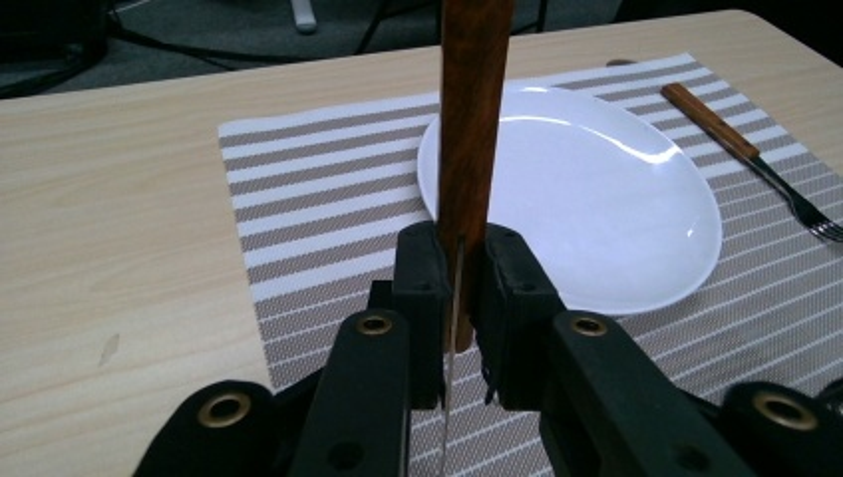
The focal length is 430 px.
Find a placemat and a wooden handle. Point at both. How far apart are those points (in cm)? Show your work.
Placemat: pixel (321, 163), depth ~ 29.7 cm
Wooden handle: pixel (680, 96), depth ~ 37.5 cm
Gap in the image plane ~ 30.5 cm
Depth gap = 37.5 - 29.7 = 7.8 cm
Straight-line distance = sqrt(gap in the image plane**2 + depth gap**2) = sqrt(30.5**2 + 7.8**2) = 31.5 cm
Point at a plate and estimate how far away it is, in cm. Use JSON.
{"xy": [601, 193], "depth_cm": 29.9}
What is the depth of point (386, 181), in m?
0.293
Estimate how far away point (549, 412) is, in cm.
7.7
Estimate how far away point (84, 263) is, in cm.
23.6
